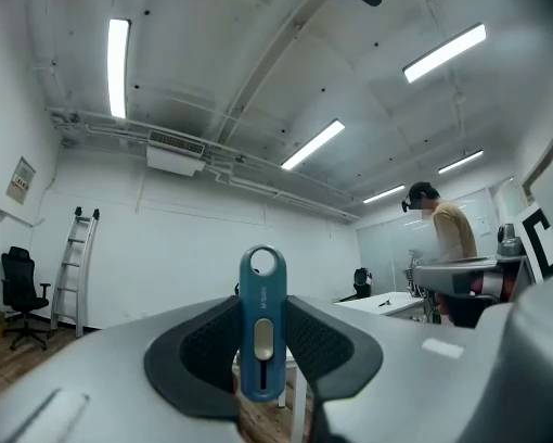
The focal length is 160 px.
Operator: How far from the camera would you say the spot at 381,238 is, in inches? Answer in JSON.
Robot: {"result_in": 151.3}
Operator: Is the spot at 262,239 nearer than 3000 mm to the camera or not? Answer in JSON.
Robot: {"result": true}
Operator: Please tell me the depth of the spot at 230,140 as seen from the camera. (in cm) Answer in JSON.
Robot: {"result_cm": 210.3}
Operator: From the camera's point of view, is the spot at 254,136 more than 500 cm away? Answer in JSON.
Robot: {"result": false}
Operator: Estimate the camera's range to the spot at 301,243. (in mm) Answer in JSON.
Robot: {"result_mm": 2956}
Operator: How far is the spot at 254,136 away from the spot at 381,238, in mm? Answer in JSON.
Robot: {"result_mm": 3781}
